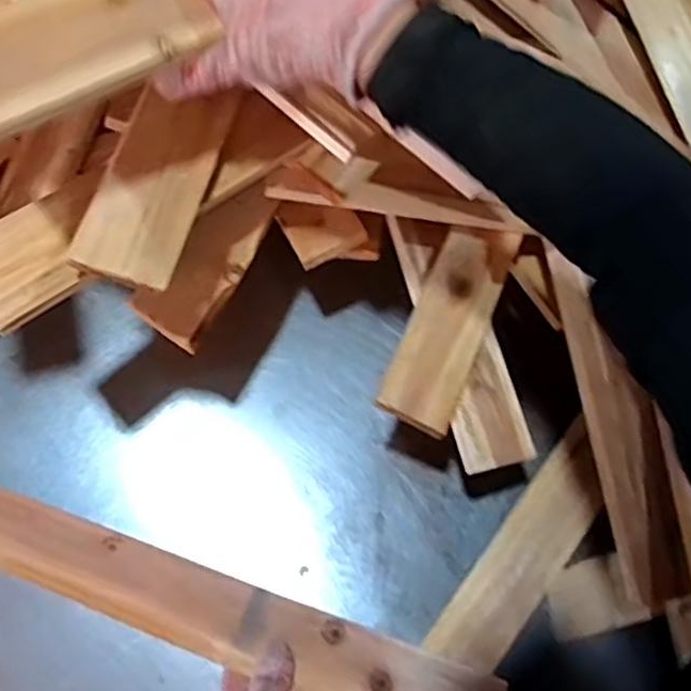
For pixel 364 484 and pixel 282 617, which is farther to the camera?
pixel 364 484

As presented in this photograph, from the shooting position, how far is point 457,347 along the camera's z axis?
546 millimetres

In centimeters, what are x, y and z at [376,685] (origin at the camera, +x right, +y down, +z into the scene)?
(2.1, 23.3, 47.6)

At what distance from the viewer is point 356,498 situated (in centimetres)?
63.5

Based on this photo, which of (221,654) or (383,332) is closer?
(221,654)

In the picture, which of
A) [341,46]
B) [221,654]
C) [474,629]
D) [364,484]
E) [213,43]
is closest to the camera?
[341,46]

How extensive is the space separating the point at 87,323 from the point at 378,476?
12.50 inches

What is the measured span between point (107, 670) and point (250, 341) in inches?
12.21

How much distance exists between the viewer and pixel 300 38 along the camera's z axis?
36.7 cm

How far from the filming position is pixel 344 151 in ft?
1.407

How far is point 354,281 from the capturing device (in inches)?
27.86

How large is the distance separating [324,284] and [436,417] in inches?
9.26

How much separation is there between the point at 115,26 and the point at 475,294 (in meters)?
0.327

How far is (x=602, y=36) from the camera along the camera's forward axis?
21.49 inches

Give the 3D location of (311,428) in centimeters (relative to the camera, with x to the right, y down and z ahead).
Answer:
(-3.2, 7.9, 65.8)

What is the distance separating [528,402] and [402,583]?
0.707 ft

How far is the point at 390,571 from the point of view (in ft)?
2.010

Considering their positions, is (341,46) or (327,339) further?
(327,339)

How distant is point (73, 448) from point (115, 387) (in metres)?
0.067

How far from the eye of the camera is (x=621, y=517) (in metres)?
0.526

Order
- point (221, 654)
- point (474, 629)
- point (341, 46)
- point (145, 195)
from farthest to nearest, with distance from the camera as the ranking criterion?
point (474, 629)
point (221, 654)
point (145, 195)
point (341, 46)

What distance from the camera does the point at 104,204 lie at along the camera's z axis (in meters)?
0.418

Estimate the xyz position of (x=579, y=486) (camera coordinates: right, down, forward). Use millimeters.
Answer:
(205, 123, 601)
